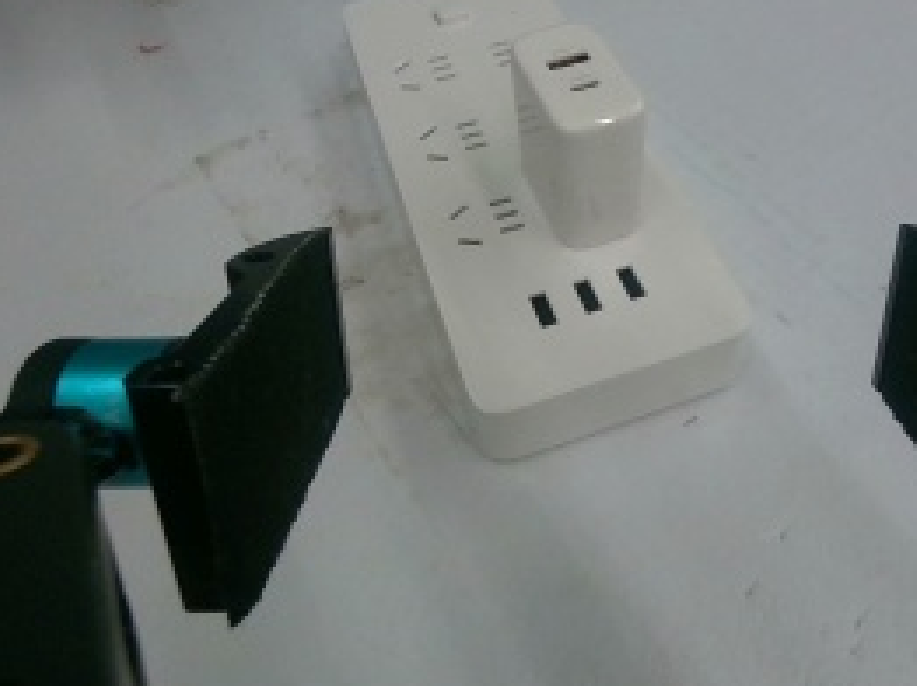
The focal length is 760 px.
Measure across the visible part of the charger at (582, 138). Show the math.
Real span ≈ 6.6 cm
Edge pixels: (574, 25), (591, 248)
Apparent span = sqrt((591 - 574)^2 + (248 - 25)^2) = 224 px
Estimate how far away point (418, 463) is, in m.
0.229
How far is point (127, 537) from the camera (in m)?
0.218
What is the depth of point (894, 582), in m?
0.203
